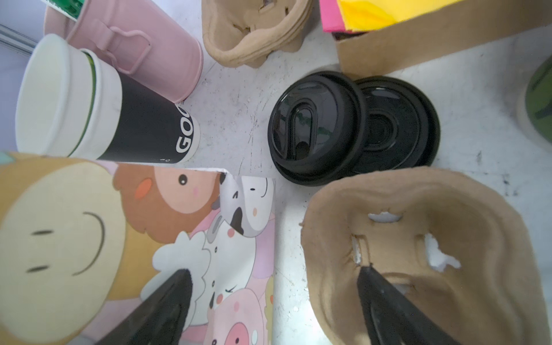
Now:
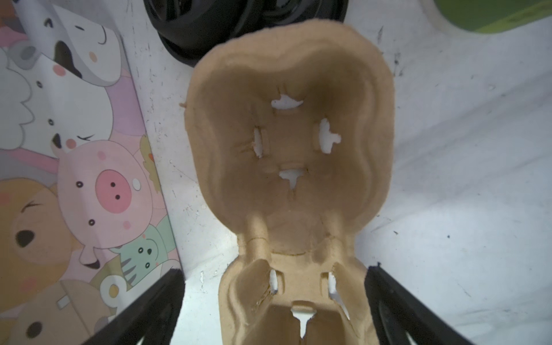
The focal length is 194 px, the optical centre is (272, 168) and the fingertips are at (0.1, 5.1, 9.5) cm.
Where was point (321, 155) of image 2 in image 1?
[430, 273]
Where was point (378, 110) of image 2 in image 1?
[512, 249]
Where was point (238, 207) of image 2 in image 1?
[346, 324]
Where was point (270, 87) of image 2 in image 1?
[375, 209]
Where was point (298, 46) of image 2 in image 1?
[409, 186]
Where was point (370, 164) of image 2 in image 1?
[514, 307]
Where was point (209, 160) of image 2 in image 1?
[321, 275]
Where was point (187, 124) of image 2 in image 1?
[303, 240]
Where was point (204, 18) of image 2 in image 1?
[320, 158]
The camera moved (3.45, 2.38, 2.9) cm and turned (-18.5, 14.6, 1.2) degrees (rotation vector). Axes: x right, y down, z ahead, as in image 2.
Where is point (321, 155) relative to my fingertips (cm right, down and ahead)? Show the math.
Match in image 1: (430, 273)
Lens distortion: small, but non-square pixels can throw off triangulation
Depth by eye ≈ 13.3 cm
Right of the camera = (x − centre x) × depth / focal length = (321 − 272) × 13.3 / 194 = 3.4 cm
Down from the camera = (y − centre y) × depth / focal length = (155 − 168) × 13.3 / 194 = -0.9 cm
From the fingertips = (right, down, depth) − fingertips = (3.4, -0.9, 13.3) − (0.1, 5.1, 9.5) = (3.3, -6.0, 3.8) cm
Between the fingers? no
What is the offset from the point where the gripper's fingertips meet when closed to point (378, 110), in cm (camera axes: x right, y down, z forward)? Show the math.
Match in image 1: (512, 249)
Lens distortion: small, but non-square pixels can throw off triangulation
Depth by eye ≈ 8.8 cm
Right of the camera ≈ 4.8 cm
Down from the camera ≈ -2.4 cm
From the fingertips = (right, down, depth) − fingertips = (4.8, -2.4, 8.8) − (0.1, 5.1, 9.5) = (4.7, -7.5, -0.7) cm
Between the fingers? no
